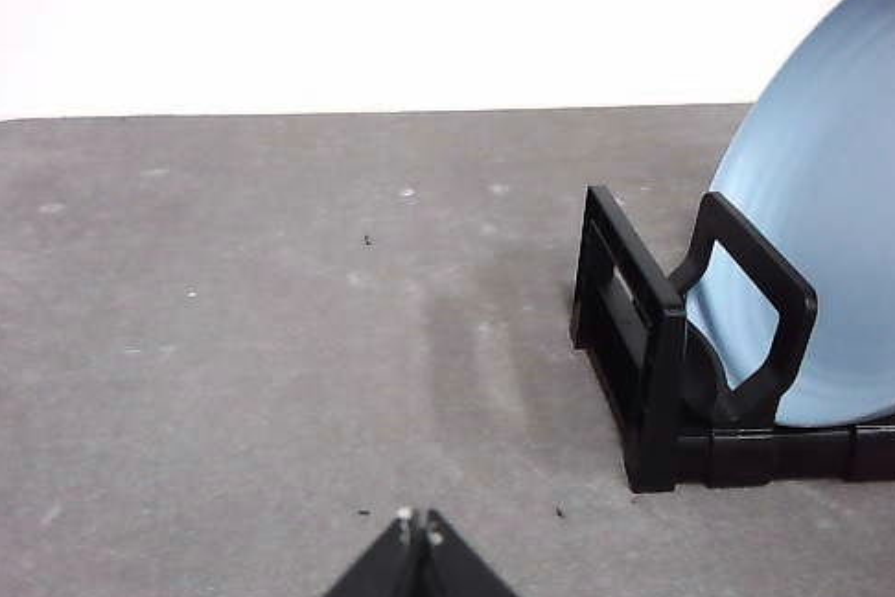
**Determine the left-right offset of the blue plate near (866, 240) from the fingertips. Use cm. No need to be exact.**
Right by 18 centimetres.

**The blue plate near (866, 240) — how far ahead of the fingertips along the approach axis, in cm? No need to be exact.**
23 centimetres.

